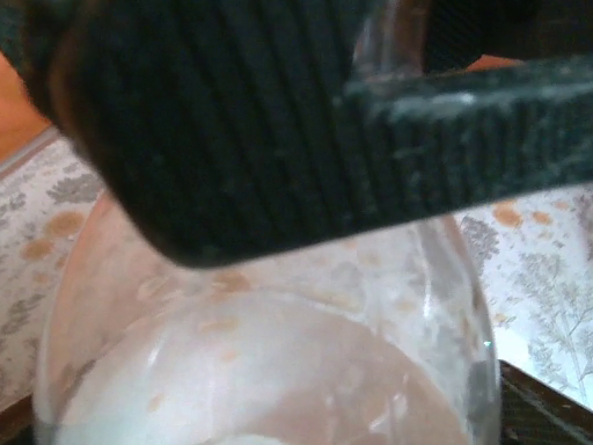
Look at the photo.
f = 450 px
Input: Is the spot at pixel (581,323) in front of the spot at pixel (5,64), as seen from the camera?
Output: Yes
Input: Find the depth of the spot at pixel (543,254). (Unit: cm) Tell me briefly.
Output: Depth: 46.4 centimeters.
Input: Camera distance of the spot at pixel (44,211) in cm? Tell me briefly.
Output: 48.0 centimeters from the camera.
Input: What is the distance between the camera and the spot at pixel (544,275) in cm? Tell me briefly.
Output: Estimated at 44.2 centimeters.
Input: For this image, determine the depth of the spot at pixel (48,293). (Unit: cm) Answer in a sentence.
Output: It's about 39.9 centimeters away.
